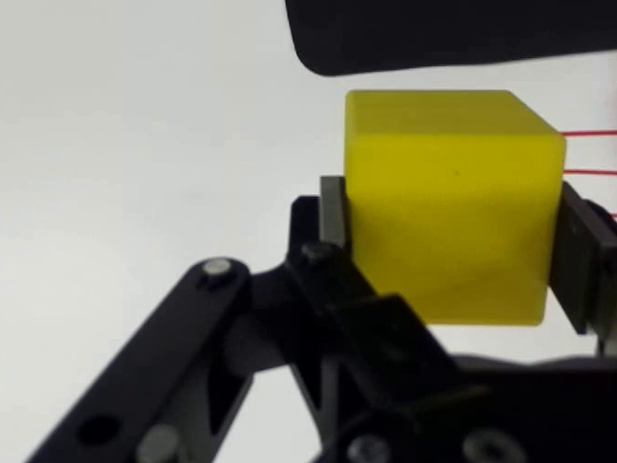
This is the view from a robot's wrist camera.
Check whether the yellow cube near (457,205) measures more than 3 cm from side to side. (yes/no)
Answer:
yes
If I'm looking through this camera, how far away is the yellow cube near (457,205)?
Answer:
The yellow cube near (457,205) sits about 0.156 m away.
